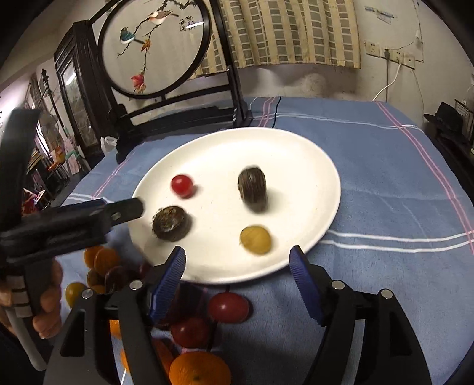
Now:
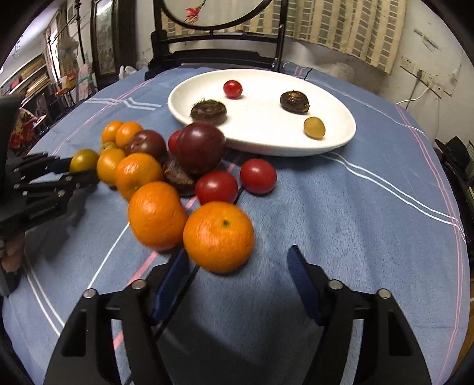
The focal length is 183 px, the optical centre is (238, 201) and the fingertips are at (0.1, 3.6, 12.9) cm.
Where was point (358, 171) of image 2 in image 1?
[352, 241]
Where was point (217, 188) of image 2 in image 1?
[189, 336]
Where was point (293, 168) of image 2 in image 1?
[270, 278]
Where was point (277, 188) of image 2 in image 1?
[253, 311]
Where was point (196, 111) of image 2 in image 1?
[155, 232]
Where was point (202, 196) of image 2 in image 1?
[179, 342]
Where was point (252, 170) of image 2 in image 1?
[221, 307]
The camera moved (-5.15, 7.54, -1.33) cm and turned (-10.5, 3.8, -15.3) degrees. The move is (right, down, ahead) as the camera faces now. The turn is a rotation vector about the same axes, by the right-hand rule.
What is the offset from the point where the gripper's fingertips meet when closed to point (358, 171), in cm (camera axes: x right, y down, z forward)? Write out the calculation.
Match in image 1: (352, 241)
Lens distortion: too large to triangulate
Depth by eye: about 17.8 cm
Right of the camera: about 14.1 cm
Down from the camera: about -3.5 cm
From the fingertips = (right, down, depth) - fingertips = (14.1, -3.5, 17.8) - (0.1, 3.6, 12.9) = (14.0, -7.1, 4.9) cm
Between the fingers? no
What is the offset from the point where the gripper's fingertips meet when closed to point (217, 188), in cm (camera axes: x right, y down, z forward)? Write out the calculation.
Match in image 1: (189, 336)
Lens distortion: too large to triangulate
Depth by eye: about 12.6 cm
Right of the camera = (x - centre x) * depth / focal length = (217 - 238) * 12.6 / 183 = -1.4 cm
Down from the camera = (y - centre y) * depth / focal length = (188 - 201) * 12.6 / 183 = -0.9 cm
From the fingertips = (right, down, depth) - fingertips = (-1.4, -0.9, 12.6) - (0.1, 3.6, 12.9) = (-1.5, -4.5, -0.3) cm
Between the fingers? no
